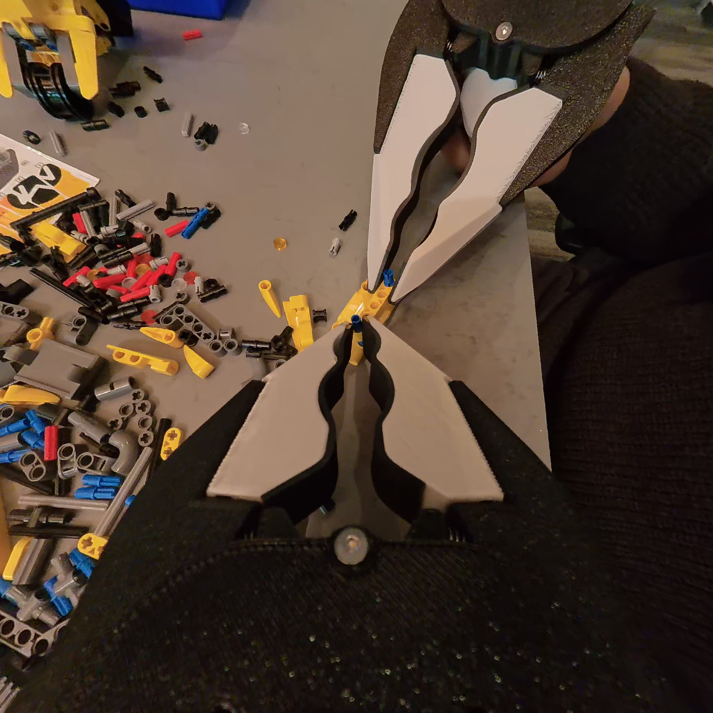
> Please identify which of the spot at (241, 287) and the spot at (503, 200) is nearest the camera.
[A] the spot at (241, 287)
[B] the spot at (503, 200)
B
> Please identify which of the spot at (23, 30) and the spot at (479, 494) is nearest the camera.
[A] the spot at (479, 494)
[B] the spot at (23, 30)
A
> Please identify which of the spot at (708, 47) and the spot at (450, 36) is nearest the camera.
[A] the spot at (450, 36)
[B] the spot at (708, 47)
A
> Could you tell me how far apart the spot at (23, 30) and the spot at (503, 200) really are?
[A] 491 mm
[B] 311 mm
B
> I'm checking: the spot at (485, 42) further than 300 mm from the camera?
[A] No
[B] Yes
A
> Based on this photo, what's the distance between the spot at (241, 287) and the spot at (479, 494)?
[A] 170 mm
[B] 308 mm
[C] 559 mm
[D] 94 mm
A
